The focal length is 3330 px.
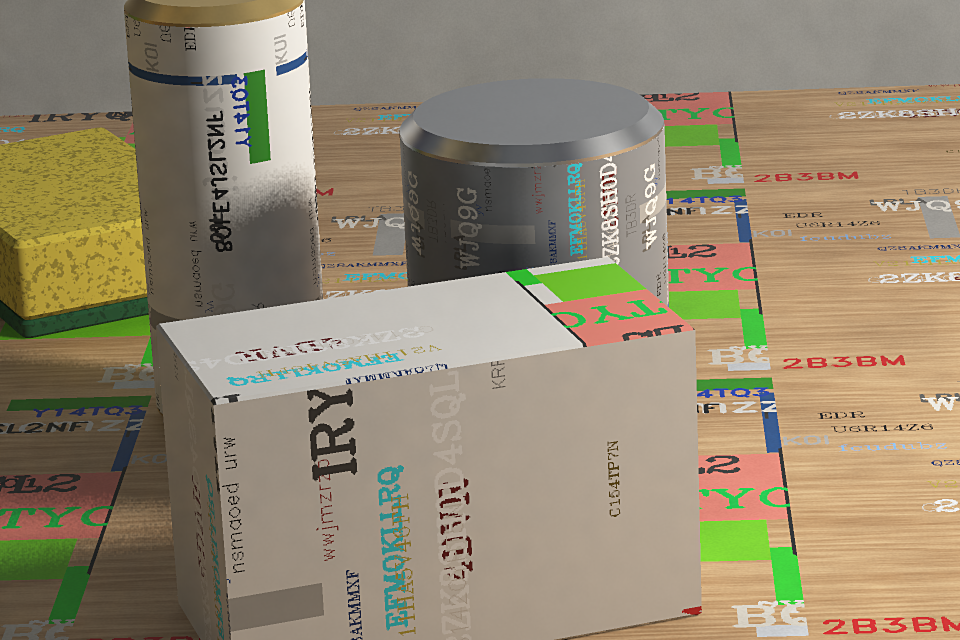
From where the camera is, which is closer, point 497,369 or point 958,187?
point 497,369

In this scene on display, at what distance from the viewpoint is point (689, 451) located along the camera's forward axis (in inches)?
33.73

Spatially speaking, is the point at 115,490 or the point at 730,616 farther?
the point at 115,490

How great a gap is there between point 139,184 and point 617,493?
0.213 metres

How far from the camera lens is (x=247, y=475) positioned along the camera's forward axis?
32.26 inches

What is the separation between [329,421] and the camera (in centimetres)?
82.2

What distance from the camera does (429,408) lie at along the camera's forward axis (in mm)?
829

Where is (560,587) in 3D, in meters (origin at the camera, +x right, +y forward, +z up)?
(0.021, 0.857, -0.069)

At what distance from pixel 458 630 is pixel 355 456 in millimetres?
58

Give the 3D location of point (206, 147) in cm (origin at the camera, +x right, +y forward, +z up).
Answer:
(-8.0, 97.0, 5.0)

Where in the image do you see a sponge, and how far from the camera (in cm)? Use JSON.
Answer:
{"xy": [70, 233], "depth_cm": 109.4}

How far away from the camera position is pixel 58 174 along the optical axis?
115.5 cm

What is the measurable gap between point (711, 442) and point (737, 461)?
17mm

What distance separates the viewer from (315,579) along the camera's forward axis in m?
0.834

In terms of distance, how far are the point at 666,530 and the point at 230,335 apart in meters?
0.123

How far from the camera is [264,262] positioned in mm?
985

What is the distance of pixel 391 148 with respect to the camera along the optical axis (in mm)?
1283

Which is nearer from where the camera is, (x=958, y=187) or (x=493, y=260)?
(x=493, y=260)

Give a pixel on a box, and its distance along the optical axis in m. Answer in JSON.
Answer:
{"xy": [436, 461], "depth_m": 0.835}
